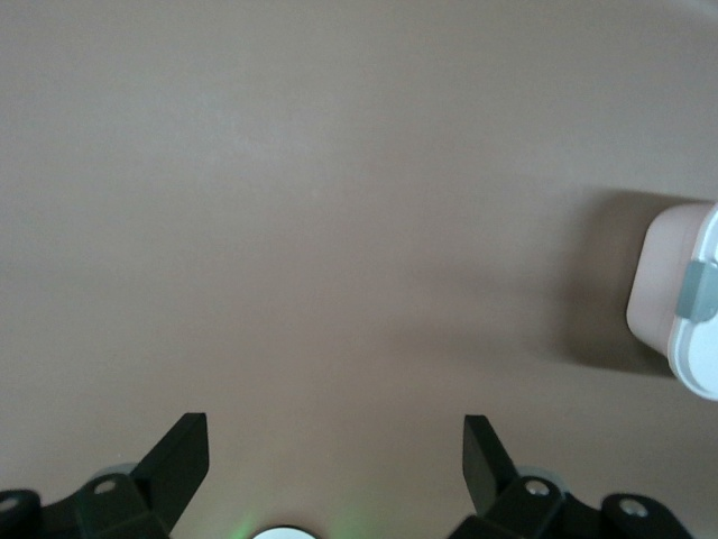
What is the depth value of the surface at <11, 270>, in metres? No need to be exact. around 0.62 metres
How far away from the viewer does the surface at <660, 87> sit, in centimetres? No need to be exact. around 57 centimetres
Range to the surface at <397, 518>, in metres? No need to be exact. around 0.68 metres
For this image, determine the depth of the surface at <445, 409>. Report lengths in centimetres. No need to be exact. around 65 centimetres
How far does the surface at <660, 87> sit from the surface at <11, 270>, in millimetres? around 933 millimetres
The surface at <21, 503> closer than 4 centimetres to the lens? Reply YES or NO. NO
